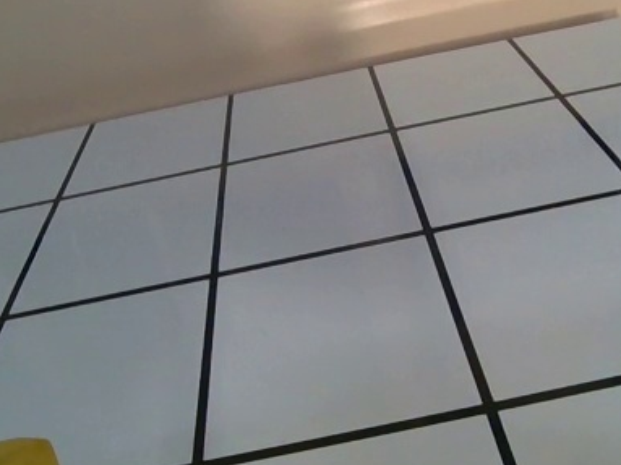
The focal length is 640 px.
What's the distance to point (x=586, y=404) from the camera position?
Roughly 203 millimeters from the viewpoint.
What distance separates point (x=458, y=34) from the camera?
Close to 474 millimeters.
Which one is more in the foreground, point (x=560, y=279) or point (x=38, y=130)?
Point (x=560, y=279).
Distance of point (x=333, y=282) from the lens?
The camera is 276 millimeters from point (x=333, y=282).
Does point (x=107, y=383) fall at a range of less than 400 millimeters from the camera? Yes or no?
Yes
